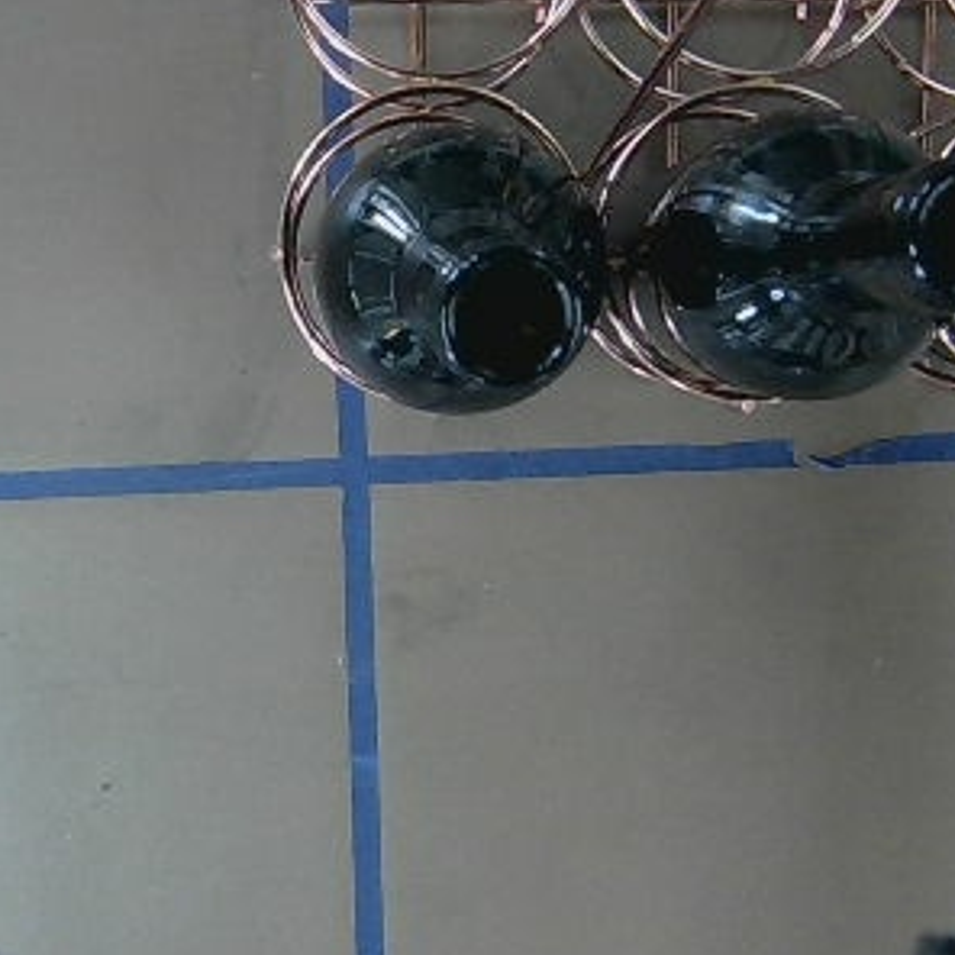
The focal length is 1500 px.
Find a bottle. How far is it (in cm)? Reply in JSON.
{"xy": [462, 262], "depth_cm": 26.7}
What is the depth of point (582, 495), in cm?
52.6
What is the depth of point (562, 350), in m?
0.269
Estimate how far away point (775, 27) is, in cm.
51.3
